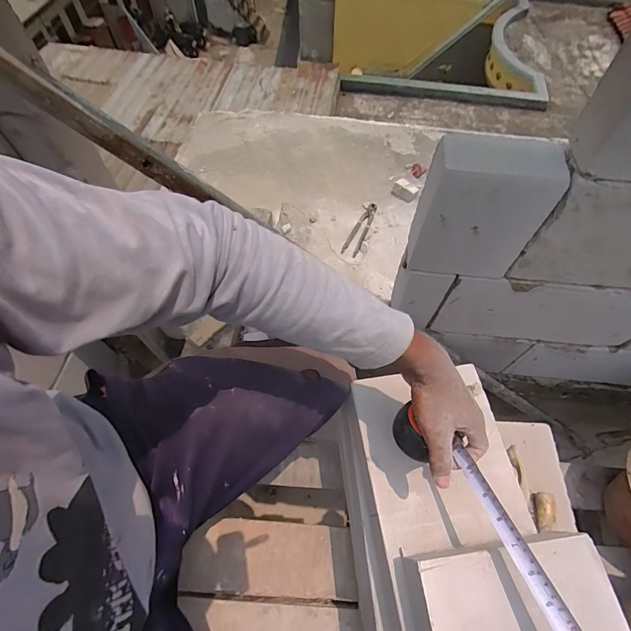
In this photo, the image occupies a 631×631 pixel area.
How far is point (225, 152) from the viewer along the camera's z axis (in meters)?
1.35

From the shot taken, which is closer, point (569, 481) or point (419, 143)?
point (569, 481)

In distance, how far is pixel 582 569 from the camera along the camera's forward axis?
0.38 m

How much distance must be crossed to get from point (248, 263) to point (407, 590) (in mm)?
421

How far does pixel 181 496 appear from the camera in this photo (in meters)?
0.48

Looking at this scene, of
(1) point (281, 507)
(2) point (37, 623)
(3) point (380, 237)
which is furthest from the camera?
(3) point (380, 237)

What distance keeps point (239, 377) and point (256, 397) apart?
3.6 centimetres

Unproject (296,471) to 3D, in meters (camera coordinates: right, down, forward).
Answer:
(-0.040, 0.326, 0.773)

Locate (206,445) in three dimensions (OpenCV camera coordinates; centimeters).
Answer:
(-14.4, 17.2, 49.3)

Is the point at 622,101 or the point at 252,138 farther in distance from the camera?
the point at 252,138

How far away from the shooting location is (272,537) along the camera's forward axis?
70.4 cm

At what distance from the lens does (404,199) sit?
127.7 centimetres

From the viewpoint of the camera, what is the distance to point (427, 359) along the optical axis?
1.199 ft

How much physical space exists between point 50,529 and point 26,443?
0.172 feet

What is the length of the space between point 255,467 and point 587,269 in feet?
1.91

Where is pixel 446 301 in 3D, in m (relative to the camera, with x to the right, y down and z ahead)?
(0.241, -0.025, 0.688)

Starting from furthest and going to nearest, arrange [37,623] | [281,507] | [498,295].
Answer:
[281,507], [498,295], [37,623]

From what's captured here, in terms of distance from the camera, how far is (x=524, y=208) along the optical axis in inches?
19.35

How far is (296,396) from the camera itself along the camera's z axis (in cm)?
51.7

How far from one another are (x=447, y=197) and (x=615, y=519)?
745 millimetres

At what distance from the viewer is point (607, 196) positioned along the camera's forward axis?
45.8 centimetres

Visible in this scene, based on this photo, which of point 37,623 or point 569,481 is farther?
point 569,481

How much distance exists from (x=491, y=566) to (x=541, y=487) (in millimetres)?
383
